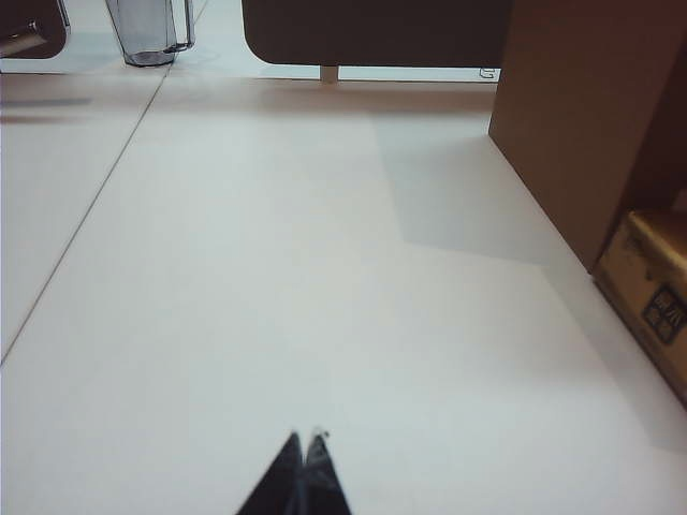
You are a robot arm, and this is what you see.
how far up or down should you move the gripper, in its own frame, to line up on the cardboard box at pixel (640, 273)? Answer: 6.5 centimeters down
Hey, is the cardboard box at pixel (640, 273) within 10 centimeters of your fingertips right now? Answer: No
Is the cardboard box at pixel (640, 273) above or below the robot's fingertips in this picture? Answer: Above
